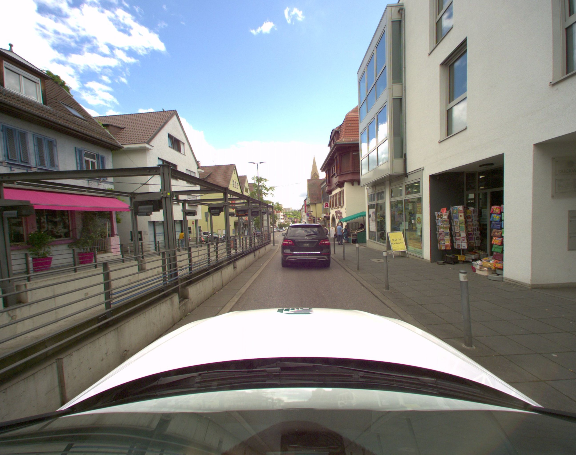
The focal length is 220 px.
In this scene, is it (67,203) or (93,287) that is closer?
(93,287)

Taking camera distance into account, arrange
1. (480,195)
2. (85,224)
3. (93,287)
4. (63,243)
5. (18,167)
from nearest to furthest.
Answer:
(93,287) → (480,195) → (18,167) → (63,243) → (85,224)

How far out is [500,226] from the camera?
5.18 meters

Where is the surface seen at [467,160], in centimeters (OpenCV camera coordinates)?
(482, -177, 590)

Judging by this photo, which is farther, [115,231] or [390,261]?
[115,231]

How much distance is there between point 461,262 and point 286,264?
5988mm

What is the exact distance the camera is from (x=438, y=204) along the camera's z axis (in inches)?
301

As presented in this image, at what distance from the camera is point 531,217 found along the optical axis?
446 cm

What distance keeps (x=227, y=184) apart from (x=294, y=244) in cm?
3258

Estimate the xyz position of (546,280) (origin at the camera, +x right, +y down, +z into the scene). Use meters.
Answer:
(5.33, 1.12, 4.52)

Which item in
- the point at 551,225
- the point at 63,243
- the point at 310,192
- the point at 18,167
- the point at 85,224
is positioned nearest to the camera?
the point at 551,225

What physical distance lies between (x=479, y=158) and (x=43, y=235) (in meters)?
16.8

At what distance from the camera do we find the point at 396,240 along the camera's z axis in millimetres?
9503

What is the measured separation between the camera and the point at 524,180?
452cm

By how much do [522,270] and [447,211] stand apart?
117 inches

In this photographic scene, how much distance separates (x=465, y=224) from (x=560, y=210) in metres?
2.75

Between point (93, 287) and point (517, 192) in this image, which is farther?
point (93, 287)

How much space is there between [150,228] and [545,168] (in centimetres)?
2141

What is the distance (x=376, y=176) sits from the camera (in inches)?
423

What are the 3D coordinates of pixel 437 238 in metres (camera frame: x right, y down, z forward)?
(5.02, 0.41, 7.43)

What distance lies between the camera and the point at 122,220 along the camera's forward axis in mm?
17392

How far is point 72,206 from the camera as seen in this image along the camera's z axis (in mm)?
10283

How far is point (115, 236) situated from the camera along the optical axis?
46.8 feet
